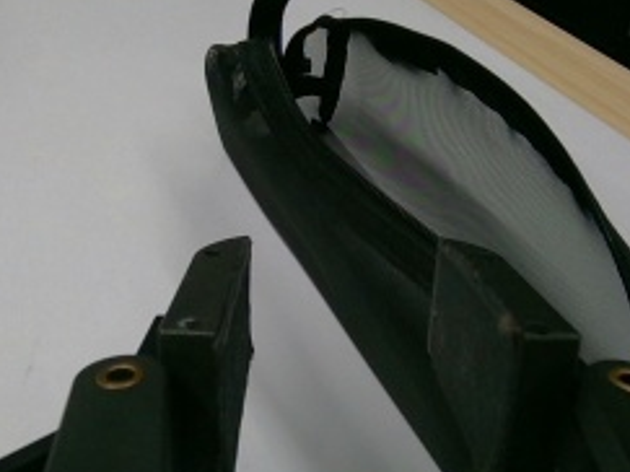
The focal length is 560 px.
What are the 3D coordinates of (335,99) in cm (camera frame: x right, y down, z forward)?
(0.9, -6.1, 25.4)

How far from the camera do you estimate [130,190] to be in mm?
256

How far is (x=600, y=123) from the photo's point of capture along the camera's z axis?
318 mm

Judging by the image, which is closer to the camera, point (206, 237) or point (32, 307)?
point (32, 307)

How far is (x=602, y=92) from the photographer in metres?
0.374

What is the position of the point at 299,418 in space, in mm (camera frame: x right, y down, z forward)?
(-6, 63, 195)

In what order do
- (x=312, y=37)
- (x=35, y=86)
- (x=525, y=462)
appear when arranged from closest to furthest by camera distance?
(x=525, y=462)
(x=312, y=37)
(x=35, y=86)

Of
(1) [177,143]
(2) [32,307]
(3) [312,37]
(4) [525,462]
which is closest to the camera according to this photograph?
(4) [525,462]

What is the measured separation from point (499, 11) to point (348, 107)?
247 millimetres

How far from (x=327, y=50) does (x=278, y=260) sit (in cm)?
9.2

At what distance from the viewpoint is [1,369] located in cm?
19.5

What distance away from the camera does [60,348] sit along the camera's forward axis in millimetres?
203

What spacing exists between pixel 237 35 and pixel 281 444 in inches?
10.00

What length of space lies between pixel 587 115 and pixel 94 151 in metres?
0.266

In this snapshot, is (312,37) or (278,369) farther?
(312,37)

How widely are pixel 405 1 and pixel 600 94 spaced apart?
14.1cm

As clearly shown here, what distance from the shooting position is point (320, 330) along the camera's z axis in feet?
0.715

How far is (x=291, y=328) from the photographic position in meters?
0.218

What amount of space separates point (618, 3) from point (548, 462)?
1.867m

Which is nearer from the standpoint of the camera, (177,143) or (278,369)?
(278,369)

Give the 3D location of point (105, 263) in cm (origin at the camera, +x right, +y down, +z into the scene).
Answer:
(-8.7, 1.1, 22.9)

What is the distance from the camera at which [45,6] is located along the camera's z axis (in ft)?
1.153

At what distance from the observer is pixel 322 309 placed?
224 mm
